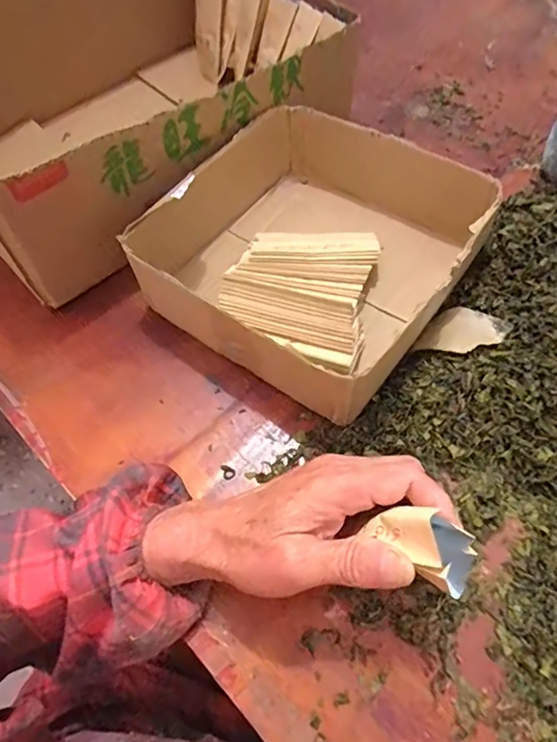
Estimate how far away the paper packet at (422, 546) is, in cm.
26.3
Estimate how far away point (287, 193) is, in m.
0.386
